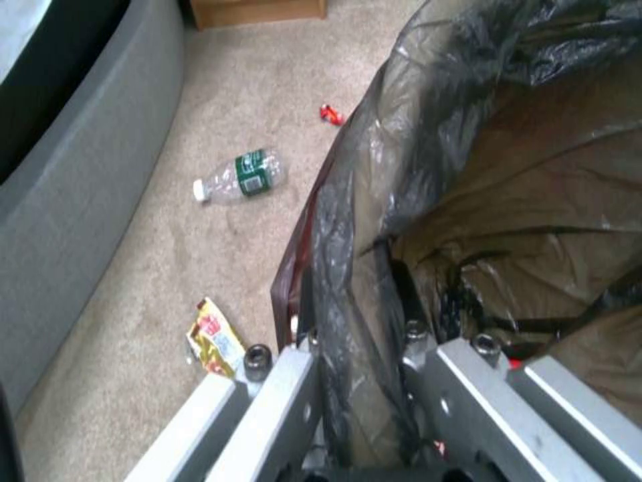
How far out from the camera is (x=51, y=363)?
577 millimetres

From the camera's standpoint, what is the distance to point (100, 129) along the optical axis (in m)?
0.59

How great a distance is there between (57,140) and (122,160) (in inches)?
5.43

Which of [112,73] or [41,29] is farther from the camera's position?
[112,73]

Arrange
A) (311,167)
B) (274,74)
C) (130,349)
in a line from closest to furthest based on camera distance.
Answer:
(130,349), (311,167), (274,74)

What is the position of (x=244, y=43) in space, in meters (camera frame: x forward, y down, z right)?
(1.002, -0.459, -0.233)

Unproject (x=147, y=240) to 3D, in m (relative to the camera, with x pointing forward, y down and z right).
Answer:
(0.693, -0.008, -0.364)

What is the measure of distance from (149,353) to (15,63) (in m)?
0.37

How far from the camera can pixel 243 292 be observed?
613 millimetres

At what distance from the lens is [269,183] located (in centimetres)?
69.2

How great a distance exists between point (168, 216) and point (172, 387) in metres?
0.30

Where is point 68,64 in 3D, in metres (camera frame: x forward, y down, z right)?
(0.551, -0.227, -0.422)

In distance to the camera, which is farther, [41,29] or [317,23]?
[317,23]

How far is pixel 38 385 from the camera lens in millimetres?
559

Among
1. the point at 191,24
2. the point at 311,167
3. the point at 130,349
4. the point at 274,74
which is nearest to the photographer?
the point at 130,349

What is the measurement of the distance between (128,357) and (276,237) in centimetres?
30.5

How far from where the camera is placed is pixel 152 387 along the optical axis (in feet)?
1.79

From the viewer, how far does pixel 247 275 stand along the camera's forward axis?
0.63m

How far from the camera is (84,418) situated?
53.2 cm

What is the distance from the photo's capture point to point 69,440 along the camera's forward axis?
0.52 m

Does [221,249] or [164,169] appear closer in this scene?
[221,249]

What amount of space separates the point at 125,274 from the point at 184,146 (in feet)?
0.92

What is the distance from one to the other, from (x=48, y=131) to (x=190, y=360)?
0.35 m
